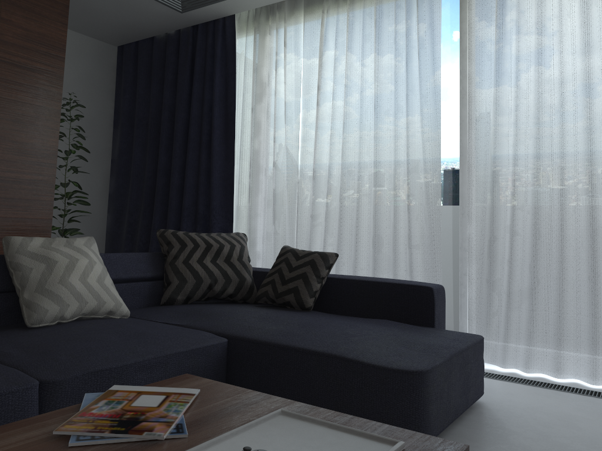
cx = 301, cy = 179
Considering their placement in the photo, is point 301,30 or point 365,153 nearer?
point 365,153

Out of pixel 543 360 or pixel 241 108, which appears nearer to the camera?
pixel 543 360

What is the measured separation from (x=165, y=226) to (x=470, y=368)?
3.15m

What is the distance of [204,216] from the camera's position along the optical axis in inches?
173

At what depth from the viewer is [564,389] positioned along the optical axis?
105 inches

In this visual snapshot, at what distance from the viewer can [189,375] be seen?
1.47m

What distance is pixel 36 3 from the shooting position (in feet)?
11.5

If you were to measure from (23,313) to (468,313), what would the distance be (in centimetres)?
236

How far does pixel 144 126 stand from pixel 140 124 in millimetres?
41

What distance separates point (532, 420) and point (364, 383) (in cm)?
84

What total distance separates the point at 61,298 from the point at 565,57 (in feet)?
9.50

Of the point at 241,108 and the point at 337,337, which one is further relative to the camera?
the point at 241,108

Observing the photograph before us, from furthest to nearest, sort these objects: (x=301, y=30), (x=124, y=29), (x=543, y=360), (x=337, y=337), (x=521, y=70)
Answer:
(x=124, y=29) > (x=301, y=30) > (x=521, y=70) > (x=543, y=360) > (x=337, y=337)

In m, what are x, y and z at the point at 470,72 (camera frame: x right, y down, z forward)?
(1.06, -0.67, 3.24)

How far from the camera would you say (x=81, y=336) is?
2.02 m

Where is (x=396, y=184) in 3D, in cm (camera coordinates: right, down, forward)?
(64, 3, 348)

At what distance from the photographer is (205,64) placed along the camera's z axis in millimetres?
4545

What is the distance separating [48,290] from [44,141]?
1.61 meters

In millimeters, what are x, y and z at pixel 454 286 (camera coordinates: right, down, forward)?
(979, 685, 3319)

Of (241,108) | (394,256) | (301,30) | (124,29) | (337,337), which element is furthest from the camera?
(124,29)

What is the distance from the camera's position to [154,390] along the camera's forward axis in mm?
1280

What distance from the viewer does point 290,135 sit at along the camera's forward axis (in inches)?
159

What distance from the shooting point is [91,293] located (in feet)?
7.76
